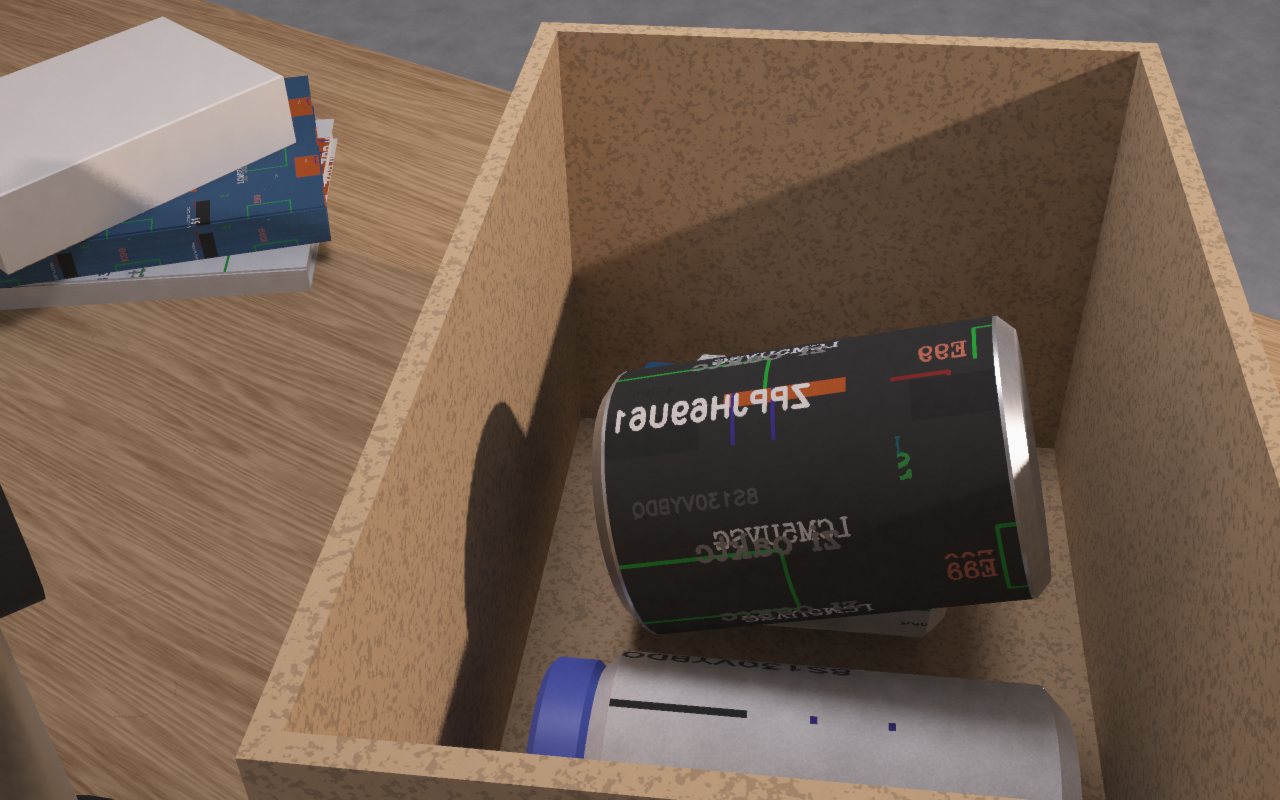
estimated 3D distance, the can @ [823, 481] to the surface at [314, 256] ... 15.5 inches
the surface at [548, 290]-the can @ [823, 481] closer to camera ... the can @ [823, 481]
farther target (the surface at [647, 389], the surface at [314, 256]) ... the surface at [314, 256]
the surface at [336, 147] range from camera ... 30.0 inches
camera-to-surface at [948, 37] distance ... 18.2 inches
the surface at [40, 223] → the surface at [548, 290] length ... 10.4 inches
